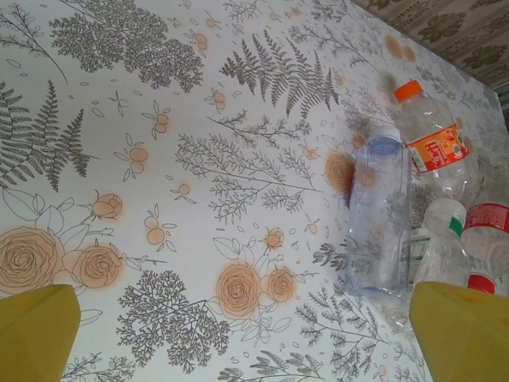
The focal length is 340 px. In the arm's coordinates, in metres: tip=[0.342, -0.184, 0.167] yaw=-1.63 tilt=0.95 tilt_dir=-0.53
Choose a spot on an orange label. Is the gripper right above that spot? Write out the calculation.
Orange label: pixel (439, 149)
Going straight down, the gripper lands at: (118, 301)
Error right in the picture ≈ 0.343 m
Error up in the picture ≈ 0.167 m
Picture right, in the arm's axes = (cos(yaw), sin(yaw)) = (cos(-1.63), sin(-1.63)) = (-0.059, -0.998)
Picture up, in the arm's axes = (-sin(yaw), cos(yaw)) = (0.998, -0.059)
Move = error right × picture right + error up × picture up = 0.343 × (-0.059, -0.998) + 0.167 × (0.998, -0.059) = (0.146, -0.352) m
Goal = tip + move = (0.342, -0.184) + (0.146, -0.352) = (0.488, -0.536) m
Distance to move = √(0.146² + (-0.352)²) = 0.381 m
Lined up (within 0.02 m)? 0.381 ≥ 0.02, so no
